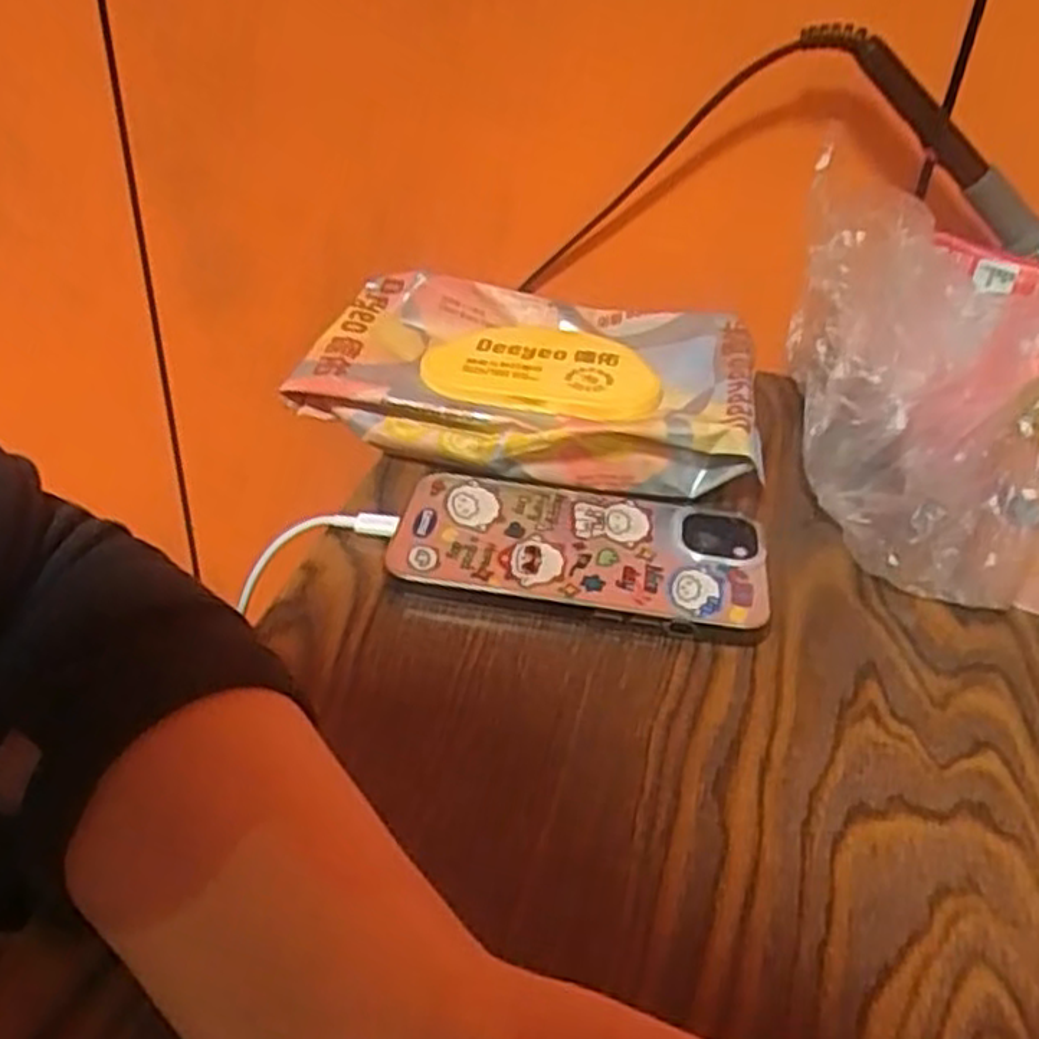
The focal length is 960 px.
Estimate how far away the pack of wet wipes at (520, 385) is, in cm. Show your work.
Opposite edges: (280, 385), (760, 453)
Real size parallel to the image plane ~ 23.4 cm
Size in pixels = sqrt((760 - 280)**2 + (453 - 385)**2) = 485 px
Distance = focal length * real size / size in pixels = 960 * 23.4 / 485 = 46.3 cm
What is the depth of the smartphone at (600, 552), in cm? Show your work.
Opposite edges: (396, 527), (768, 578)
Real size parallel to the image plane ~ 15.3 cm
Size in pixels = sqrt((768 - 396)**2 + (578 - 527)**2) = 375 px
Distance = focal length * real size / size in pixels = 960 * 15.3 / 375 = 39.2 cm
